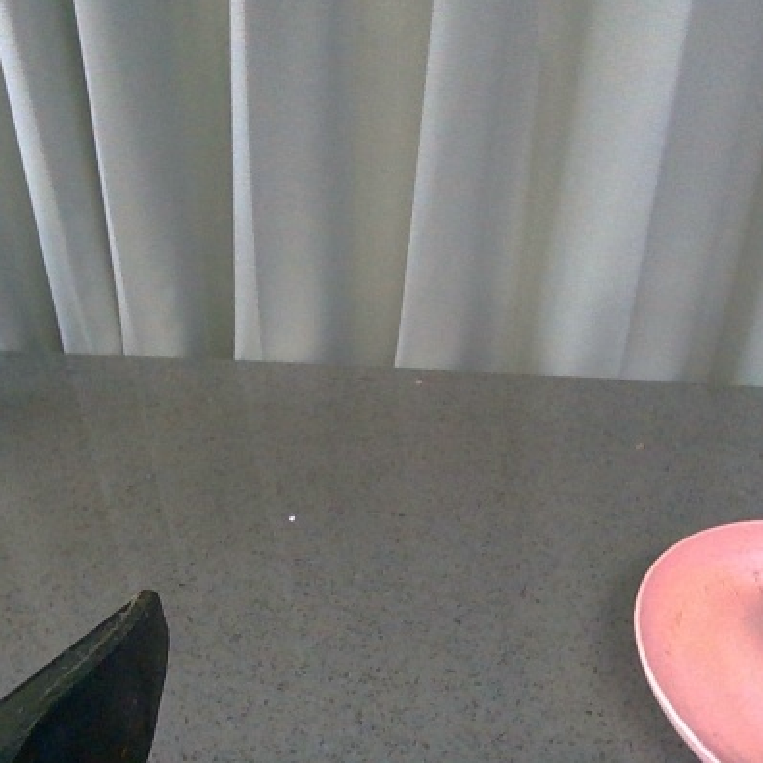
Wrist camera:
how far ahead along the gripper direction is the plate at pixel <717, 594>
Measure in cm.

27.7

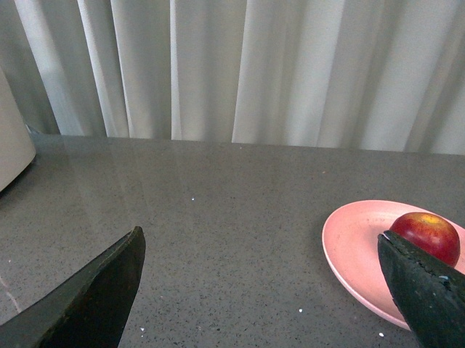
how far ahead along the gripper direction is the plate at pixel <352, 228>
Measure in cm.

27.7

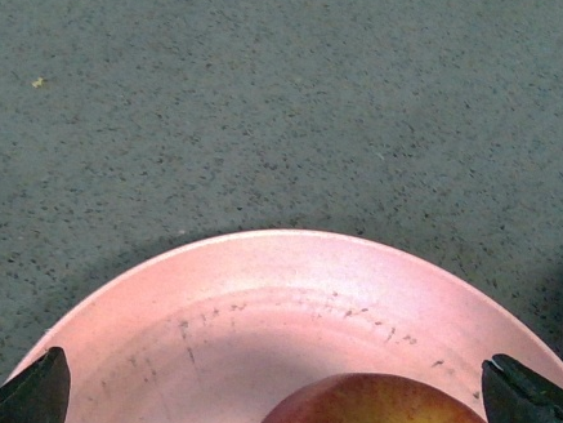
how far ahead along the gripper direction is the plate at pixel <191, 344>
Measure in cm.

8.1

